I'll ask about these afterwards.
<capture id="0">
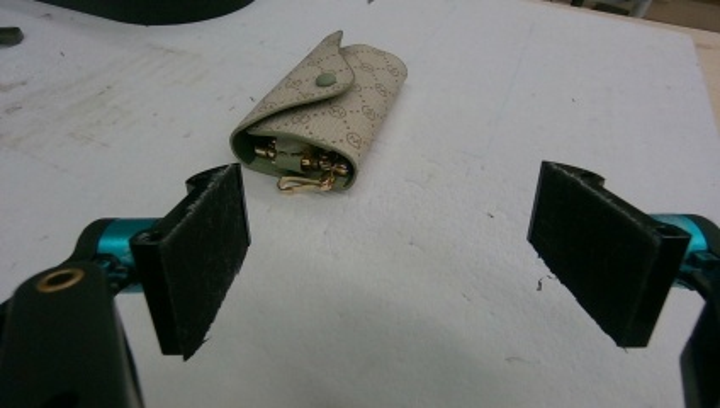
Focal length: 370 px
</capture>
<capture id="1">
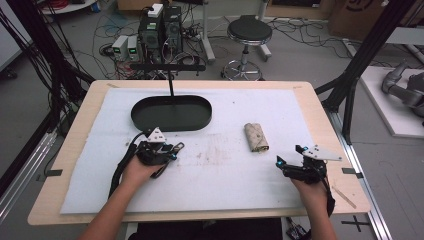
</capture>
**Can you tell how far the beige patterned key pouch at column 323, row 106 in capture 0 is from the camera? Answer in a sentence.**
Looking through the camera, the beige patterned key pouch at column 323, row 106 in capture 0 is about 17.8 cm away.

